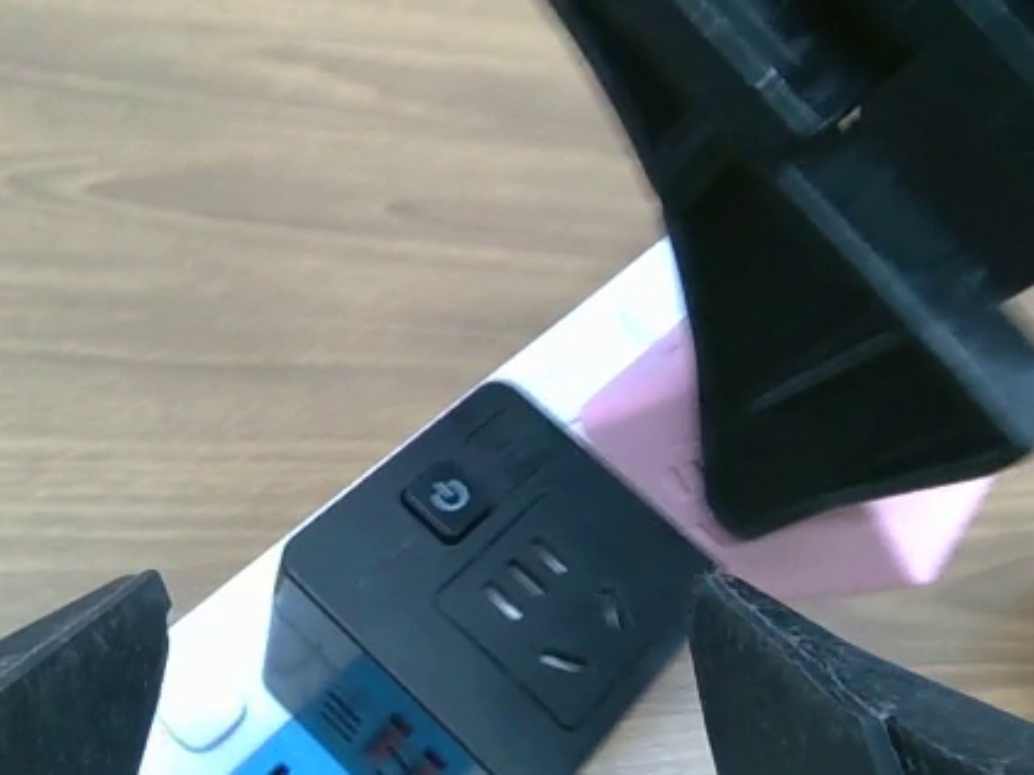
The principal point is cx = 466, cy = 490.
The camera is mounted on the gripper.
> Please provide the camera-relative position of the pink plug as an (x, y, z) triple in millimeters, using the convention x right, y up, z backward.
[79, -10, -180]
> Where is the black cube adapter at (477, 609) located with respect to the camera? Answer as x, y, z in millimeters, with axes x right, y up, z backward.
[2, -20, -158]
